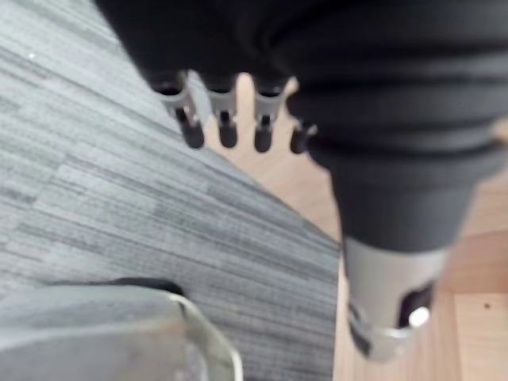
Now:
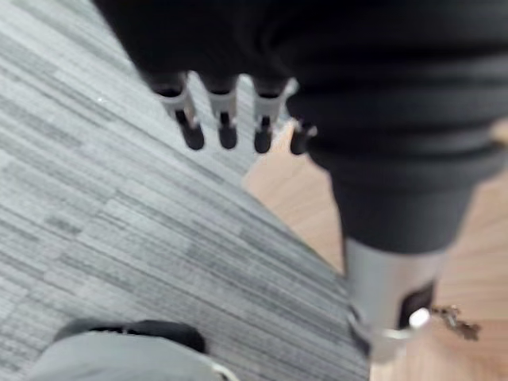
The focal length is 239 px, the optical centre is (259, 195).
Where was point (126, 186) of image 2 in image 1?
[77, 149]
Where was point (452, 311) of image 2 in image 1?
hidden
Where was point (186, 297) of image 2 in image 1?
[159, 253]
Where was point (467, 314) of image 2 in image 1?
hidden
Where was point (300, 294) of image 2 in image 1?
[271, 240]
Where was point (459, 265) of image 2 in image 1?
hidden
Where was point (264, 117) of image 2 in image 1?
on the gripper
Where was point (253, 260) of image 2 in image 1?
[223, 214]
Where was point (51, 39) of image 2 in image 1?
out of view
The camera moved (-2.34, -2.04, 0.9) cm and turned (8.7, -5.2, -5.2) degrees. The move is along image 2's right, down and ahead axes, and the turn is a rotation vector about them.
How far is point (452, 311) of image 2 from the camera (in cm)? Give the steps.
Same point in image 1: hidden, so can't triangulate
Depth by eye ≈ 37.4 cm
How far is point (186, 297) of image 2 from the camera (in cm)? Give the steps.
Same point in image 1: (159, 253)
Lens distortion: small
Without the rotation = (159, 253) rotated by (-8.7, 5.2, 5.2) degrees = (173, 282)
Disparity in y = 282 - 297 = -15 px
Pixels from centre = 282 - 195 = 87 px
Depth = (focal length · move down - pixels from centre · move ahead) / disparity = (239 · (-2.04) - 87 · 0.9) / (-15) = (-487.56 - 78.3) / (-15) = -565.86 / (-15) = 37.7 cm
